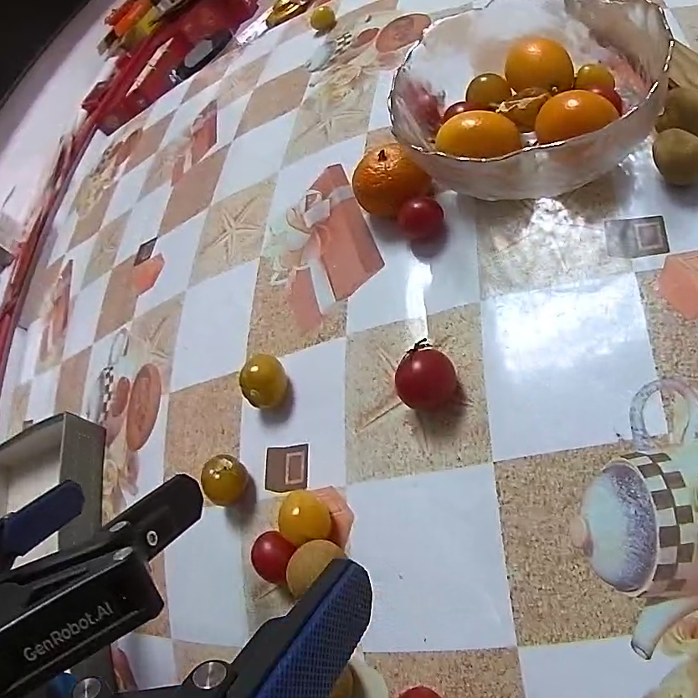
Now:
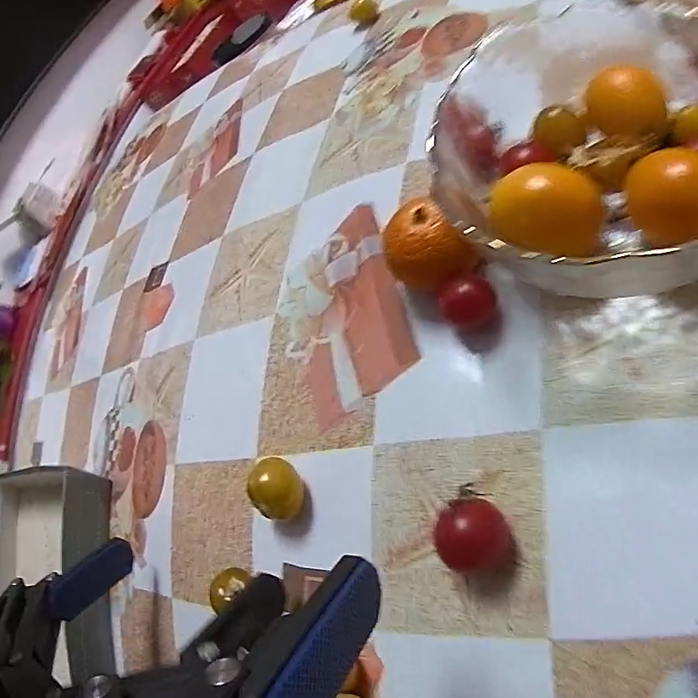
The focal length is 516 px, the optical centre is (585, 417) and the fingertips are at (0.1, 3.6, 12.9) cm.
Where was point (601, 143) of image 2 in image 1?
[518, 95]
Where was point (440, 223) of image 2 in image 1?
[399, 159]
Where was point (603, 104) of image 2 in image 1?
[519, 66]
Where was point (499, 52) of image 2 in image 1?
[439, 37]
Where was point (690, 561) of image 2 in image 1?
[603, 385]
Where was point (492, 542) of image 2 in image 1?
[442, 382]
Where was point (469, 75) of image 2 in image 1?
[417, 55]
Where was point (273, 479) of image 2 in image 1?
[261, 369]
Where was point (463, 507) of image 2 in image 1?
[417, 355]
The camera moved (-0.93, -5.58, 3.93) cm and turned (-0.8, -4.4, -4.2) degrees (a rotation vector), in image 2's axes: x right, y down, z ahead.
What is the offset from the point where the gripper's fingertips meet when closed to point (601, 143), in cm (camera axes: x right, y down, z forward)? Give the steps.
In image 1: (518, 95)
Lens distortion: too large to triangulate
Depth by eye ≈ 16.2 cm
Right of the camera ≈ 0.6 cm
Down from the camera ≈ -9.5 cm
Offset = (right, down, depth) − fingertips = (0.6, -9.5, 16.2) − (0.1, 3.6, 12.9) = (0.5, -13.1, 3.3) cm
Is that point where the fingertips would close? no
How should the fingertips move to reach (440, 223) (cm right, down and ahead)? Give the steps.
In image 1: (399, 159)
Lens distortion: too large to triangulate
Depth by eye ≈ 16.1 cm
Right of the camera ≈ -4.9 cm
Down from the camera ≈ -6.6 cm
Offset = (right, down, depth) − fingertips = (-4.9, -6.6, 16.1) − (0.1, 3.6, 12.9) = (-5.0, -10.2, 3.2) cm
Is that point where the fingertips would close? no
